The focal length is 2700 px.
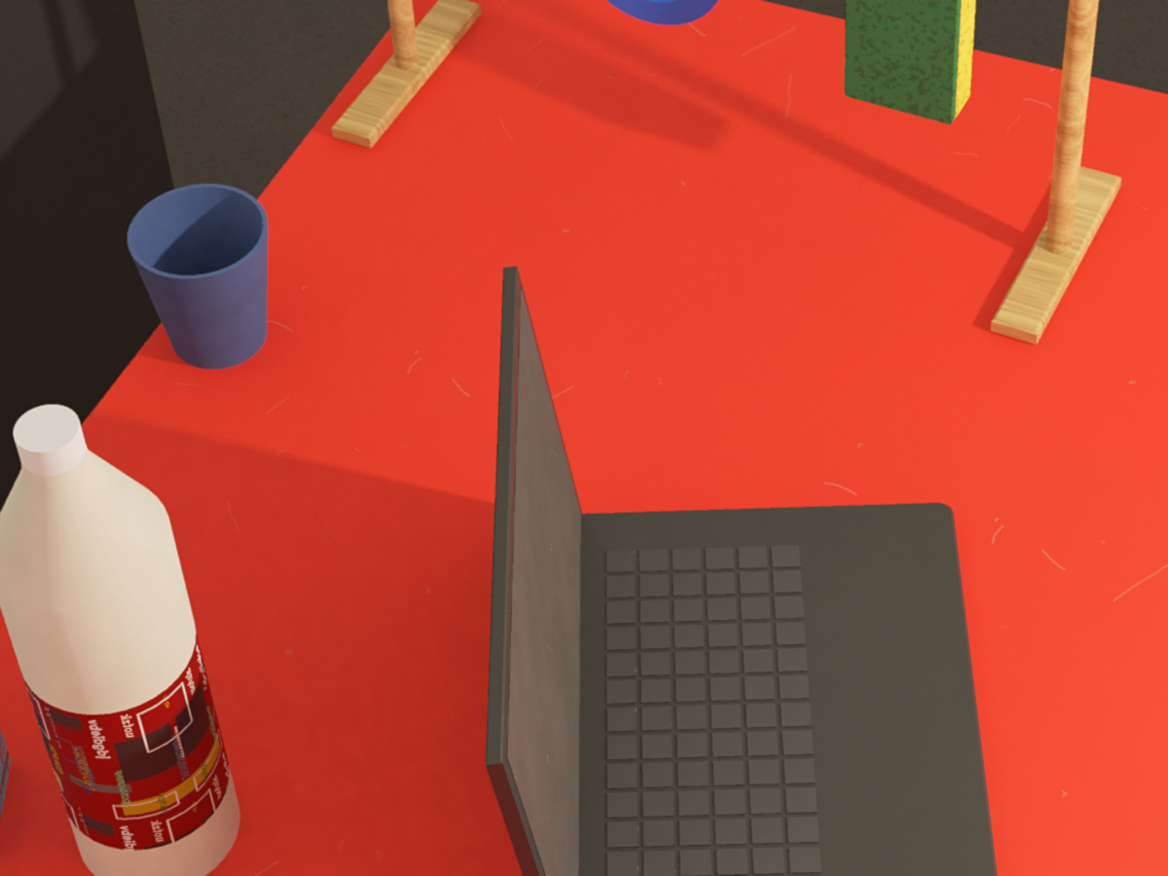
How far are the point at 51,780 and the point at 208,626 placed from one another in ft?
0.429

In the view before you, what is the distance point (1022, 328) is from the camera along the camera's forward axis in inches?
65.70

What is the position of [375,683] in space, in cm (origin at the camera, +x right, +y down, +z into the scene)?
(-11.7, 13.8, 151.6)

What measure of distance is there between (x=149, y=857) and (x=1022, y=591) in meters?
0.512

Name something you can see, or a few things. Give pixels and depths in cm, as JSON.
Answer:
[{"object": "cup", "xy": [202, 243], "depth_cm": 170.4}]

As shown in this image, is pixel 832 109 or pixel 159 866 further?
pixel 832 109

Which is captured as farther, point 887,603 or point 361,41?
point 361,41

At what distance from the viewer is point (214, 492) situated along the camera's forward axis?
1.623 meters

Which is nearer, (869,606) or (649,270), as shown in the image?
(869,606)

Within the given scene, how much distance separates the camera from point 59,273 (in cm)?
223.3

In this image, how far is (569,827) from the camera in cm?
138.7

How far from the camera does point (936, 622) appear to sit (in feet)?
4.956

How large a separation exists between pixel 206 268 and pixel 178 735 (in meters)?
0.448

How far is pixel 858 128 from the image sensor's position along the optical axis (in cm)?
182.4

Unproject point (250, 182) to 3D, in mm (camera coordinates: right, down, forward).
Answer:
(-358, -275, 2897)

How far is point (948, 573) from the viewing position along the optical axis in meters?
1.535

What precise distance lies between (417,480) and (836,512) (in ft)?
0.831

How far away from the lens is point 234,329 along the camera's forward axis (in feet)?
5.477
